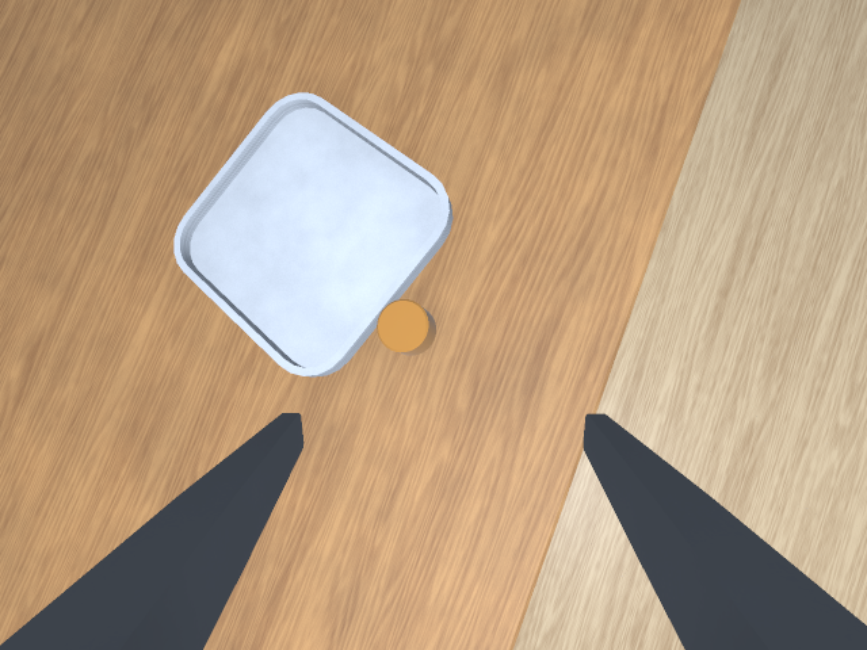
> In the direction the gripper is pointing, how far off is the cylinder near (407, 328)?
Options: 4.6 cm | 6.6 cm | 13.3 cm | 9.3 cm
9.3 cm
> How far is the tray near (312, 233) beyond where the jaws currently end, along the gripper axis?
Options: 15.4 cm | 26.3 cm | 9.0 cm
15.4 cm
> From where the fingers are now, what move reaches pixel (309, 587)? Give all three directions.
Options: left 7.8 cm, down 14.0 cm, forward 6.1 cm | right 7.8 cm, down 14.0 cm, forward 6.1 cm | left 7.8 cm, up 14.0 cm, forward 6.1 cm | right 7.8 cm, up 14.0 cm, forward 6.1 cm
left 7.8 cm, down 14.0 cm, forward 6.1 cm
> how far r the fingers from pixel (469, 616)
Options: 53.3 cm | 27.7 cm | 14.4 cm
14.4 cm
> 7 cm forward along the gripper axis — would that still leave it short of pixel (109, 354)?
Options: No | Yes
Yes
> Does the robot need to move its hand up or down, as its camera sees things, to point at the tray near (312, 233)?
Options: up | down
up
